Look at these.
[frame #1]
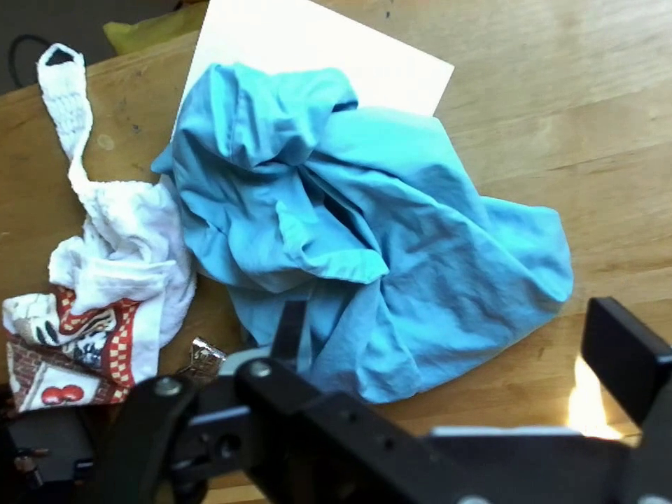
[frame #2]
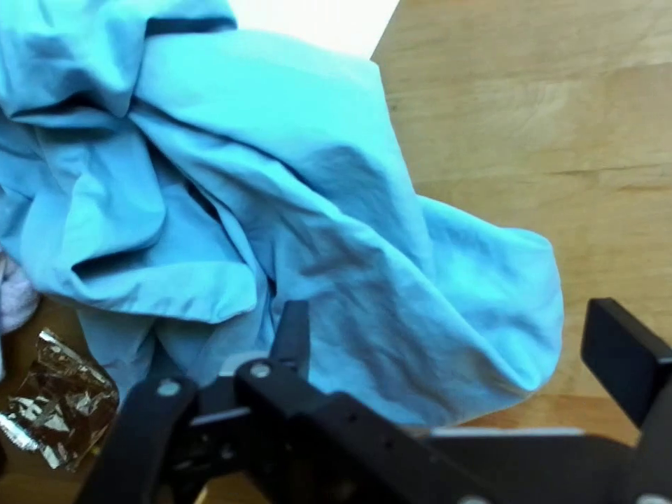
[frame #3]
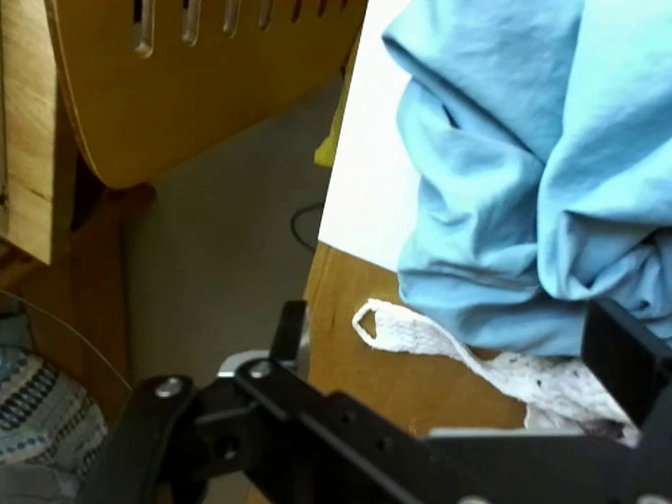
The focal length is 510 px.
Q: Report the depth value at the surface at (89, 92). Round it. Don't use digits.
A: thirty-four centimetres
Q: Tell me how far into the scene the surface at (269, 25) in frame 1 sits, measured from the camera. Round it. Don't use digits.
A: forty-five centimetres
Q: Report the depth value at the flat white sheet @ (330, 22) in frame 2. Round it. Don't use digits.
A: twenty-seven centimetres
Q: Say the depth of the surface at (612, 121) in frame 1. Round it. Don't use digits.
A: forty-three centimetres
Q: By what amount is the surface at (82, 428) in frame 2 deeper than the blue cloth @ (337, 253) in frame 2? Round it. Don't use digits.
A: twenty centimetres
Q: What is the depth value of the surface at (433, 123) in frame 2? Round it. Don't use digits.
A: twenty-eight centimetres
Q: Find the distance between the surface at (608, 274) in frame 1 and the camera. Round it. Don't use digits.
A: forty-six centimetres
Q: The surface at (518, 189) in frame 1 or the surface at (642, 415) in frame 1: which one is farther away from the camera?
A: the surface at (518, 189) in frame 1
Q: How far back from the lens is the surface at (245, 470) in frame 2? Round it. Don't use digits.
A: twelve centimetres
